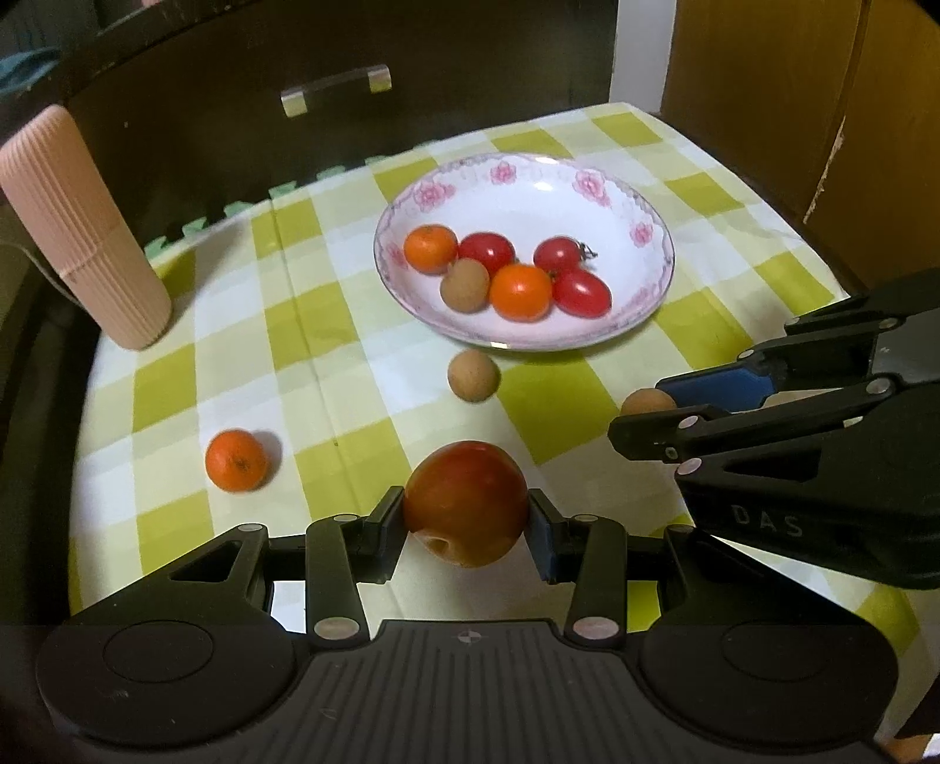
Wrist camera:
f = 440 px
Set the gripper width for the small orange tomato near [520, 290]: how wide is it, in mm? approx. 33 mm
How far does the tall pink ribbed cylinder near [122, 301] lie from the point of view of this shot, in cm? approx. 21.7 cm
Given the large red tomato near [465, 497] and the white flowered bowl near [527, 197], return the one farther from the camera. the white flowered bowl
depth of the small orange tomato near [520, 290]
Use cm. approx. 22.5 cm
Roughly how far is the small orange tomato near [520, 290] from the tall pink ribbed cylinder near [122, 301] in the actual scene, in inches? approx. 10.0 in
